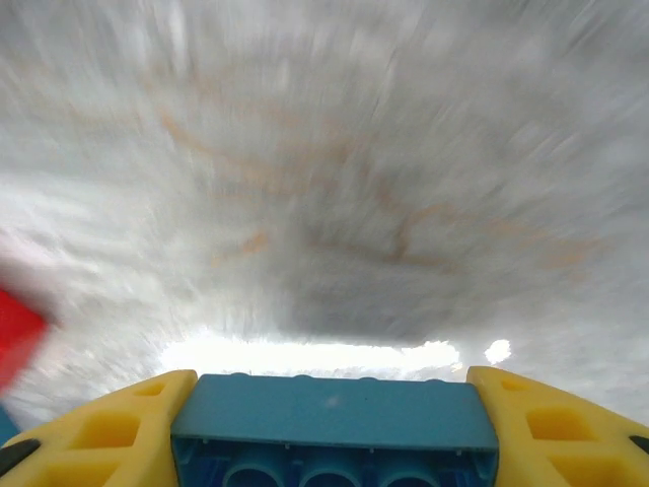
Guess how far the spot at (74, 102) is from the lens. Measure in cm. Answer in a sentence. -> Measured from the camera, the spot at (74, 102) is 12.9 cm away.
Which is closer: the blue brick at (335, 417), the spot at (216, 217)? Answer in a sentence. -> Weighing the blue brick at (335, 417) against the spot at (216, 217) for camera distance, the nearer is the blue brick at (335, 417).
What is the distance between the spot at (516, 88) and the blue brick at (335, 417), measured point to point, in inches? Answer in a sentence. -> The Euclidean distance from the spot at (516, 88) to the blue brick at (335, 417) measures 4.0 in.
